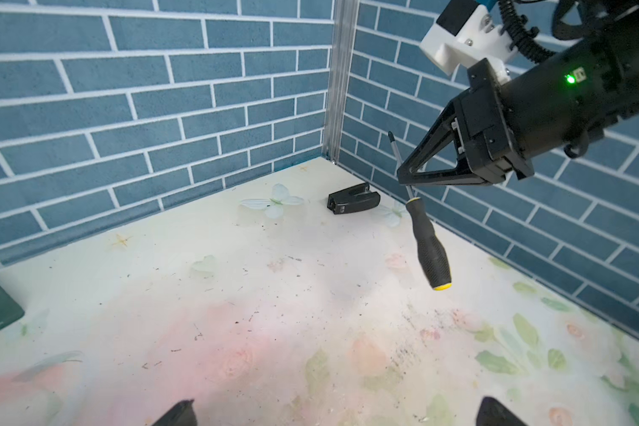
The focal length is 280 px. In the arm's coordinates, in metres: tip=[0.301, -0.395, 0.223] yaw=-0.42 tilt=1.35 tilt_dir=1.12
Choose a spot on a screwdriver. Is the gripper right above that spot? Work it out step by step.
Screwdriver: at (426, 240)
Where the gripper would land: below the image
Offset right in the image ~ 0.094 m
Offset up in the image ~ 0.159 m
Image right, in the arm's axes = (cos(yaw), sin(yaw)) = (cos(-0.42), sin(-0.42)) = (0.913, -0.408)
Image up, in the arm's axes = (-sin(yaw), cos(yaw)) = (0.408, 0.913)
Move = offset right * image right + offset up * image up = 0.094 * (0.913, -0.408) + 0.159 * (0.408, 0.913) = (0.151, 0.107) m
New position = tip + move = (0.301, -0.395) + (0.151, 0.107) = (0.452, -0.288) m
Distance to move = sqrt(0.151**2 + 0.107**2) = 0.185 m
Lined up (within 0.02 m)? 0.185 >= 0.02, so no
